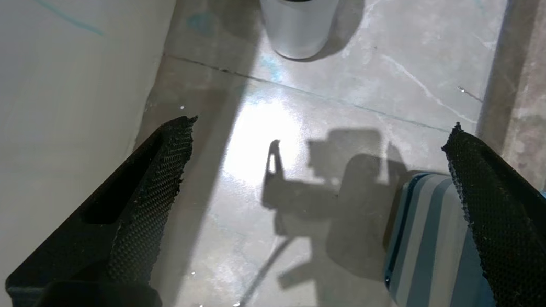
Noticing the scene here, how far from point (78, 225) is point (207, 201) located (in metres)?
0.25

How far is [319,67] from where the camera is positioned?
31.0cm

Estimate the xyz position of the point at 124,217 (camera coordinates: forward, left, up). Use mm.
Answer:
(77, 34, -15)

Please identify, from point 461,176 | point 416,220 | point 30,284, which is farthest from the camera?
point 416,220

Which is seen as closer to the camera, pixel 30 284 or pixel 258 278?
pixel 30 284

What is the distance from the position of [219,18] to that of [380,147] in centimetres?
19.4

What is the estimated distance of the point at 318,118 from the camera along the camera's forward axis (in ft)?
1.01

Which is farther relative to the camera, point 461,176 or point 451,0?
point 451,0

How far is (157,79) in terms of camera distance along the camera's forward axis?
325mm

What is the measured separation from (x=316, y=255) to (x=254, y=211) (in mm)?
71

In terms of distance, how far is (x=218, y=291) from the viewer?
318mm

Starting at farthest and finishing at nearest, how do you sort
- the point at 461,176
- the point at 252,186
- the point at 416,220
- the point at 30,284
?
the point at 252,186, the point at 416,220, the point at 461,176, the point at 30,284

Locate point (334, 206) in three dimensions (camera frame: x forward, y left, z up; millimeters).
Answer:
(307, -57, -49)

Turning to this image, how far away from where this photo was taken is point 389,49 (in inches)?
11.81

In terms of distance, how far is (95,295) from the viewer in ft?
0.20

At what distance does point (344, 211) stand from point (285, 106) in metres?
0.11

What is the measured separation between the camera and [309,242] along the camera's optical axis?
1.026ft

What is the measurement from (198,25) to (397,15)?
0.609 feet

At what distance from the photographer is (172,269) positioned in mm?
320

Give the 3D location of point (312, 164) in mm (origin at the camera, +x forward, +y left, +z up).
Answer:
(308, -36, -10)

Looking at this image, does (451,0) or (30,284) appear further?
(451,0)

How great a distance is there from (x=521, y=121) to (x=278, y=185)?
0.667ft

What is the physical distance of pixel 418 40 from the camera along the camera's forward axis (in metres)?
0.30
